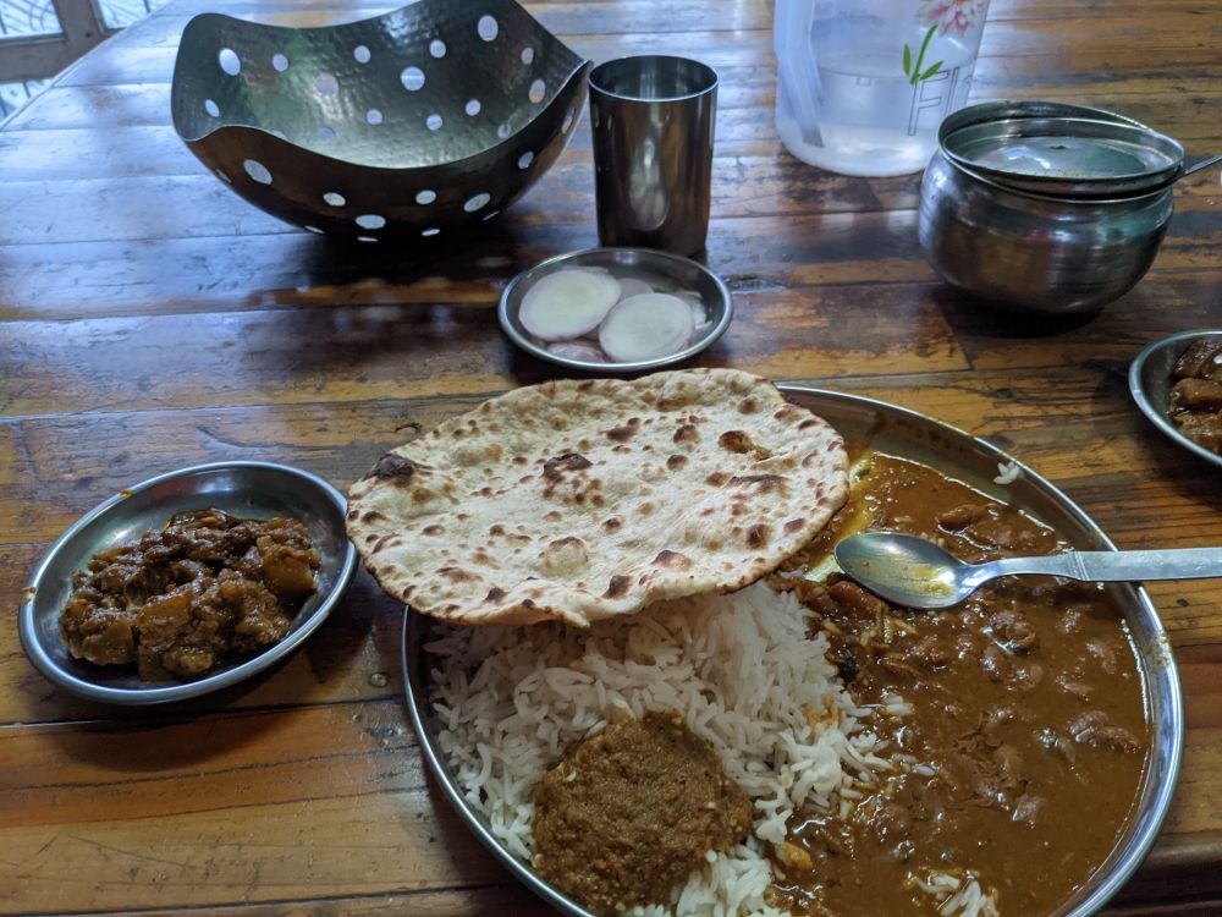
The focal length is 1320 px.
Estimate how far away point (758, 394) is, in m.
0.607
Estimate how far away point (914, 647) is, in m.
0.568
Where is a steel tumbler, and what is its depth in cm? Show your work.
Location: (653, 150)
Edges: (653, 55), (655, 246)
Apparent span = sqrt((655 - 653)^2 + (246 - 55)^2) = 191 px
Real span: about 11.1 cm
Depth = focal length * real span / apparent span = 1320 * 11.1 / 191 = 76.7 cm
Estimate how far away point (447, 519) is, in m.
0.561
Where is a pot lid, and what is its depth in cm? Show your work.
Location: (1061, 148)
Edges: (939, 133), (1183, 163)
Apparent span = sqrt((1183 - 939)^2 + (163 - 133)^2) = 246 px
Real span: about 13.1 cm
Depth = focal length * real span / apparent span = 1320 * 13.1 / 246 = 70.3 cm
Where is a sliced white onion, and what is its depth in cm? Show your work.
Location: (567, 303)
Edges: (522, 322), (618, 283)
Apparent span = sqrt((618 - 522)^2 + (322 - 283)^2) = 104 px
Real span: about 5.8 cm
Depth = focal length * real span / apparent span = 1320 * 5.8 / 104 = 73.6 cm
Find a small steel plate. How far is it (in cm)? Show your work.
Location: (154, 514)
Edges: (22, 641), (342, 497)
Apparent span = sqrt((342 - 22)^2 + (641 - 497)^2) = 351 px
Real span: about 16.1 cm
Depth = focal length * real span / apparent span = 1320 * 16.1 / 351 = 60.5 cm
